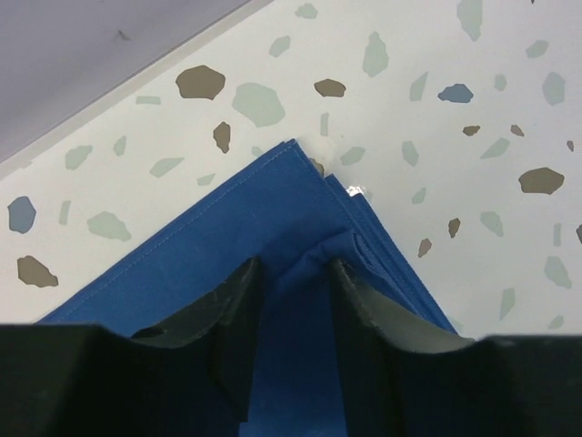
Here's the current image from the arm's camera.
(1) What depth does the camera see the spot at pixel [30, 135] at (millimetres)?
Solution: It's about 154 millimetres away.
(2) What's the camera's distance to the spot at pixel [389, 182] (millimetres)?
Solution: It's roughly 161 millimetres from the lens.
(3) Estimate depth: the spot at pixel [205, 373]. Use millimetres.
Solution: The spot at pixel [205, 373] sits about 65 millimetres away.
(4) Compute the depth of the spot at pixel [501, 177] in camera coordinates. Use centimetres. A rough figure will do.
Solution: 16 centimetres from the camera.
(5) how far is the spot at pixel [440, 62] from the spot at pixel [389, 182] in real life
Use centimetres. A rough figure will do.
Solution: 6 centimetres or so.
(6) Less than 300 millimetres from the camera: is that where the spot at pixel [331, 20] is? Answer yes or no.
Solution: yes
